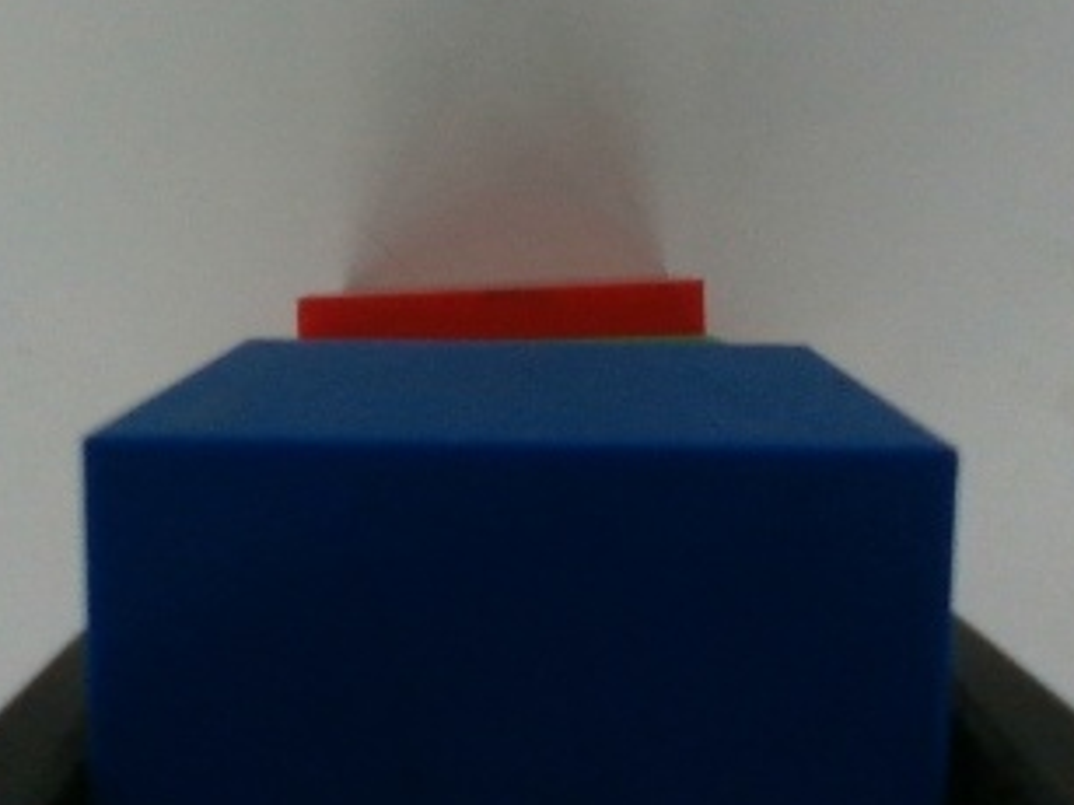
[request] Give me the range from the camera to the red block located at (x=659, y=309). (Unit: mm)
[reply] 231 mm
